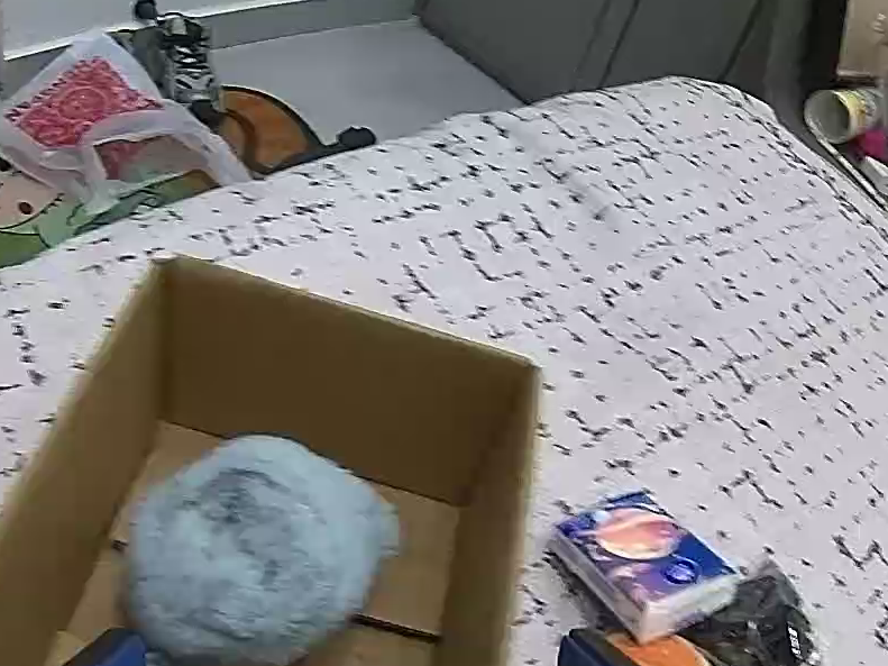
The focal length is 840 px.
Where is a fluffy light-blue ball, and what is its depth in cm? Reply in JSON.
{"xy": [255, 556], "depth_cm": 27.1}
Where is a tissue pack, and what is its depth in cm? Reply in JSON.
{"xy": [641, 562], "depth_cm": 33.3}
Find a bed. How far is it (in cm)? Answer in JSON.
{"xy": [699, 279], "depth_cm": 49.8}
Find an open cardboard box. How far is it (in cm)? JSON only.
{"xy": [511, 503], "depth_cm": 28.3}
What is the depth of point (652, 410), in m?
0.425
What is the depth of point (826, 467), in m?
0.424
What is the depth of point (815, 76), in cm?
76.6
